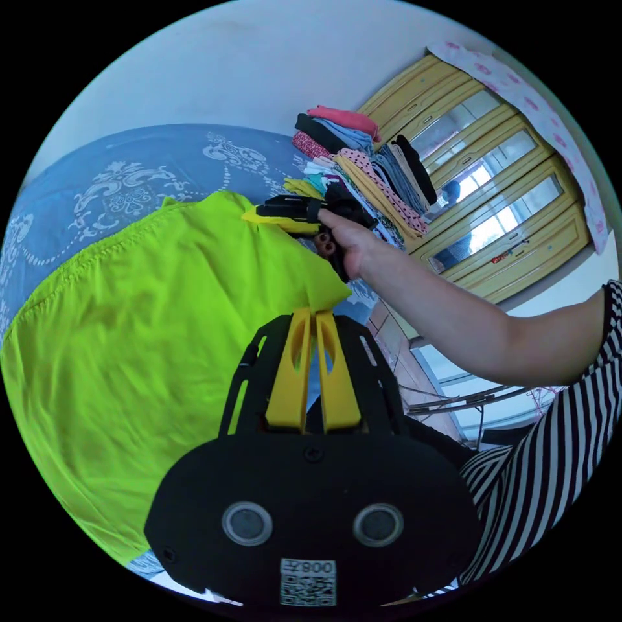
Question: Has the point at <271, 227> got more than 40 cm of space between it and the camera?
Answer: no

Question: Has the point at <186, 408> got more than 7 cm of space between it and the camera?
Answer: yes

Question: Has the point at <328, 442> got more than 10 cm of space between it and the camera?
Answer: no

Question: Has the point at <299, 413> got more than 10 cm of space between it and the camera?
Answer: no

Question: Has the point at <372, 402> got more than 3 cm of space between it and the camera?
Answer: yes

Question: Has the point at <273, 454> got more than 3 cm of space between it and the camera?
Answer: yes

